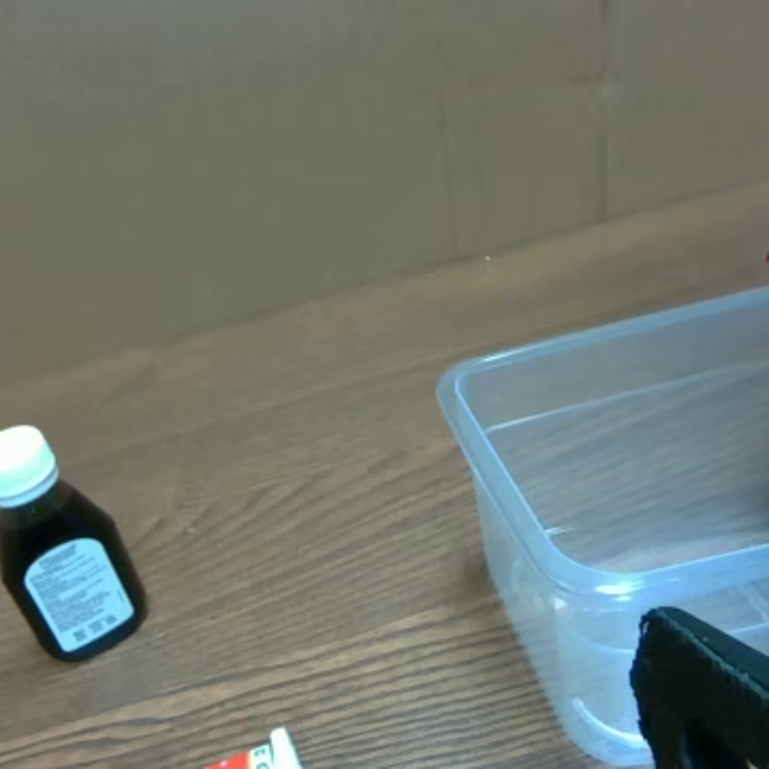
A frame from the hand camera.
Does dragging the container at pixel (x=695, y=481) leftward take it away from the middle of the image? no
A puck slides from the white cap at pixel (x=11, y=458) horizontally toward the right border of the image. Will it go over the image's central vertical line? yes
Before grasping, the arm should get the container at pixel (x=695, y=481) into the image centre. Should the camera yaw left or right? right
